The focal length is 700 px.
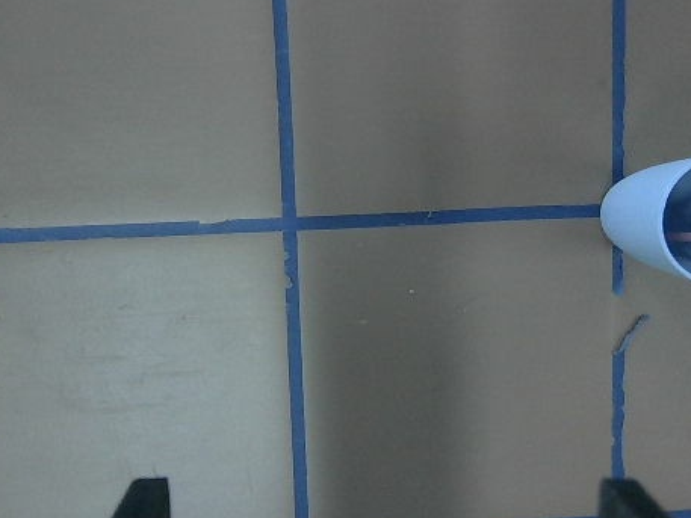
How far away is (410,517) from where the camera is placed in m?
0.526

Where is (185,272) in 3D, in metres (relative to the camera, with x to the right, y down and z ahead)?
(-0.113, 0.010, 0.493)

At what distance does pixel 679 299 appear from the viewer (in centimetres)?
52.4

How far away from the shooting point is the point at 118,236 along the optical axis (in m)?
0.486

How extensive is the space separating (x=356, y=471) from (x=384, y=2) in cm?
33.7

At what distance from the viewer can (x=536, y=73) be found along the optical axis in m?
0.497

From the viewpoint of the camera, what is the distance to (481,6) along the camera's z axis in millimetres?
489

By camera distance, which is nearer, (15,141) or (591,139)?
(15,141)

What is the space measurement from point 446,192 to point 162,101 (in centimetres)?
20.9

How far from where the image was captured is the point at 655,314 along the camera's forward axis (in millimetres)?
524

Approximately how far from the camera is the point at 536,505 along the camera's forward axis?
53.2 centimetres

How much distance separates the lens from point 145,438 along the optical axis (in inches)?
19.83

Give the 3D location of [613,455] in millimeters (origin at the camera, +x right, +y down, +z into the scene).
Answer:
(199, 147, 533)

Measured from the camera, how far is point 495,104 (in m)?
0.497

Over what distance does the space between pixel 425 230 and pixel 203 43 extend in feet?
0.665

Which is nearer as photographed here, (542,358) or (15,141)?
(15,141)

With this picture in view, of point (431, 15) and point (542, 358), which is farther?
point (542, 358)

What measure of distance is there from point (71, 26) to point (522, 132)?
32.0 cm

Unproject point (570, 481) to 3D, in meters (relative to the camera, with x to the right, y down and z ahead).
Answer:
(0.168, 0.166, 0.532)

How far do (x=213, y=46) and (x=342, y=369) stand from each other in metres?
0.245

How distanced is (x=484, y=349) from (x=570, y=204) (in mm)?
122
